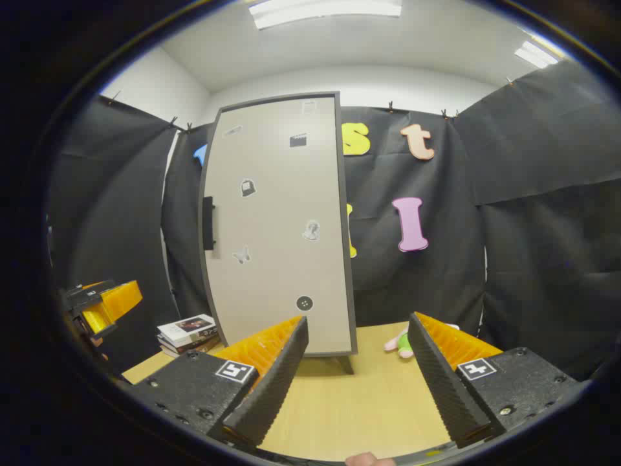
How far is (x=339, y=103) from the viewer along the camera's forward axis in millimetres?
501

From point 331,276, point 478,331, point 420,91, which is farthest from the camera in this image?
point 420,91

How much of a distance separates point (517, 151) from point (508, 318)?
0.987 m

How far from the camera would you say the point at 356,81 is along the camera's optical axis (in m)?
1.134

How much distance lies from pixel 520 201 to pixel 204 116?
2.346 meters

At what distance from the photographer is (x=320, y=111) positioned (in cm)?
50.2

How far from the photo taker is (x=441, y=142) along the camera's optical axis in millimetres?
938

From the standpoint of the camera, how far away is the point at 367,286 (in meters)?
0.996

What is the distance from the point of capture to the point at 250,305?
0.498m

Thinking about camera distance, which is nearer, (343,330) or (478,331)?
(343,330)

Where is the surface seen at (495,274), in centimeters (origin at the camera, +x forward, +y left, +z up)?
(76.3, -97.4, -25.8)

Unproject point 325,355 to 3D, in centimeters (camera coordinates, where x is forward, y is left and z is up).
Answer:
(49.0, -2.5, -38.7)

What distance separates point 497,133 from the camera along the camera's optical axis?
612mm

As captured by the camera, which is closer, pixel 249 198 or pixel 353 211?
pixel 249 198

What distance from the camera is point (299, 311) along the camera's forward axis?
48.7cm

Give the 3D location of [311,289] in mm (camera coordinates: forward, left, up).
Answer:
(484, 1, -154)

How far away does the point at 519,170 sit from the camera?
21.23 inches

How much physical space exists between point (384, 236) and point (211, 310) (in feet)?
2.805

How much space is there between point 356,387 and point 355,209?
2.968 ft

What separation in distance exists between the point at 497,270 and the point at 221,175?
4.305 ft

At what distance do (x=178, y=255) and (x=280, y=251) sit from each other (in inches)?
35.08

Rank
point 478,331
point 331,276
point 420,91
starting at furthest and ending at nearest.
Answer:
point 420,91
point 478,331
point 331,276

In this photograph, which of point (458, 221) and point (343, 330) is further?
point (458, 221)
